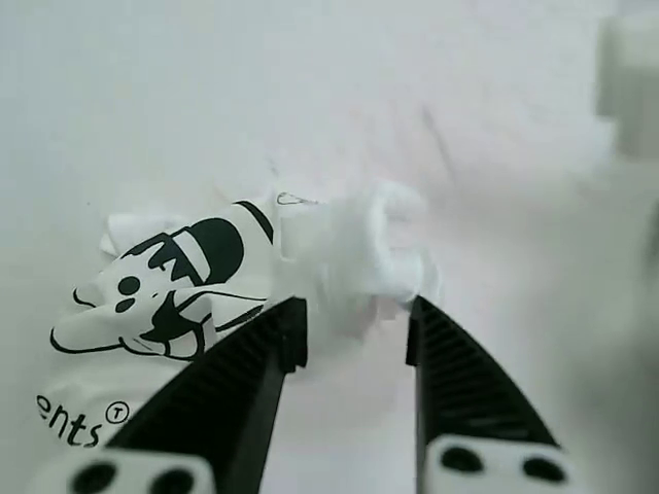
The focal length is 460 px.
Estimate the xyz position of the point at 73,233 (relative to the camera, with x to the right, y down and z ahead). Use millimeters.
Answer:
(-169, -8, 309)

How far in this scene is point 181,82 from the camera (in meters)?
0.296

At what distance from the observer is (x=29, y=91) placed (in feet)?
1.034

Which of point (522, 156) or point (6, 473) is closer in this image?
point (522, 156)

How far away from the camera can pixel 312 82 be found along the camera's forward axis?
11.08 inches

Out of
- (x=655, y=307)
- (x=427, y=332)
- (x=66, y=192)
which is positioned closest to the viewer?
(x=427, y=332)

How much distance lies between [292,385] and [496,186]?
0.168 meters

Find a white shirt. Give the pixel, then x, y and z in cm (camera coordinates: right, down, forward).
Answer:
[184,274], at (-8.1, 1.6, 26.1)

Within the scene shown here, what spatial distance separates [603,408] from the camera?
0.253 meters

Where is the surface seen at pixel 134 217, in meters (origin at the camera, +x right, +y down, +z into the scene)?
(-0.125, -0.018, 0.298)

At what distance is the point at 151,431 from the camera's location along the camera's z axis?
8.4cm

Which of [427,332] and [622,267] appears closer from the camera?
[427,332]

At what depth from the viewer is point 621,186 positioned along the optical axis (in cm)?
25.1

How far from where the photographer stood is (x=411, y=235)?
0.887 ft

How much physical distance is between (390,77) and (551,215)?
0.394ft

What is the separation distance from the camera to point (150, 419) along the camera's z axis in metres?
0.087

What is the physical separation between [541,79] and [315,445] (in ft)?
0.812

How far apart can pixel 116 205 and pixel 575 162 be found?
277 mm
